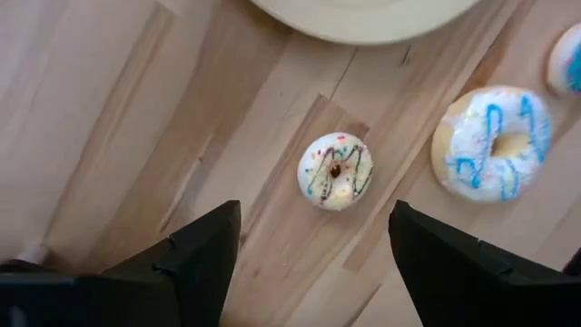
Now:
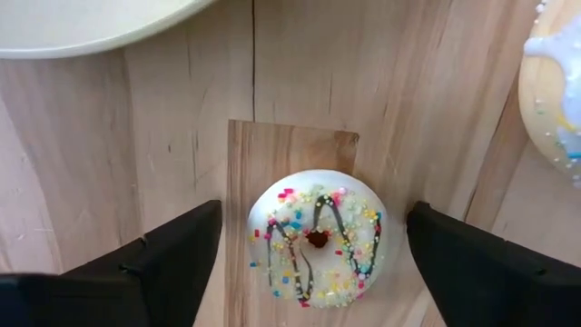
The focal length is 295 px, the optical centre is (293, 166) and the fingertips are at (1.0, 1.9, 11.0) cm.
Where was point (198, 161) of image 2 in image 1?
[292, 107]
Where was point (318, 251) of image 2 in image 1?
[333, 177]
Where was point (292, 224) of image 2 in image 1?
[340, 153]
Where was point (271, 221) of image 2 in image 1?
[331, 147]
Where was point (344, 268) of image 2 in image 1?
[347, 188]
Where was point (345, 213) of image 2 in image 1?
[363, 157]
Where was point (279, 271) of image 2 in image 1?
[320, 177]
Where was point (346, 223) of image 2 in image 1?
[360, 162]
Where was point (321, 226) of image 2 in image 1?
[349, 160]
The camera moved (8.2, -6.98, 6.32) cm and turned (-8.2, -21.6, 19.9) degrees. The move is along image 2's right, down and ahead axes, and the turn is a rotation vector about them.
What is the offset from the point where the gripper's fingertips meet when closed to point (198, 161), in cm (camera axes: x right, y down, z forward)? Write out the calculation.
Same point in image 1: (292, 107)
Lens distortion: small
With the camera's turn undone = (292, 107) rotated by (8.2, 21.6, -19.9) degrees = (378, 41)
Shift in x = 378 - 198 = 180 px
Pixels from centre = 378 - 293 = 85 px
Depth = (focal length * move right - pixels from centre * move ahead) / shift = (295 * 8.2 - 85 * 6.32) / 180 = (2419 - 537.2) / 180 = 1881.8 / 180 = 10.5 cm
Right of the camera = (x - centre x) * depth / focal length = (198 - 293) * 10.5 / 295 = -3.4 cm
Down from the camera = (y - centre y) * depth / focal length = (161 - 166) * 10.5 / 295 = -0.2 cm
From the fingertips = (right, down, depth) - fingertips = (-3.4, -0.2, 10.5) - (1.0, 1.9, 11.0) = (-4.4, -2.1, -0.5) cm
Between the fingers? no
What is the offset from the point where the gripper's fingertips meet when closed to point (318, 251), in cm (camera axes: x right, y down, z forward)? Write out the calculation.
Same point in image 1: (333, 177)
Lens distortion: small
With the camera's turn undone = (333, 177) rotated by (8.2, 21.6, -19.9) degrees = (451, 96)
Shift in y = 96 - 251 = -155 px
Pixels from centre = 96 - 166 = -70 px
Depth = (focal length * move down - pixels from centre * move ahead) / shift = (295 * (-6.98) - (-70) * 6.32) / (-155) = (-2059.1 - (-442.4)) / (-155) = -1616.7 / (-155) = 10.4 cm
Right of the camera = (x - centre x) * depth / focal length = (318 - 293) * 10.4 / 295 = 0.9 cm
Down from the camera = (y - centre y) * depth / focal length = (251 - 166) * 10.4 / 295 = 3.0 cm
From the fingertips = (right, down, depth) - fingertips = (0.9, 3.0, 10.4) - (1.0, 1.9, 11.0) = (-0.1, 1.1, -0.6) cm
Between the fingers? yes
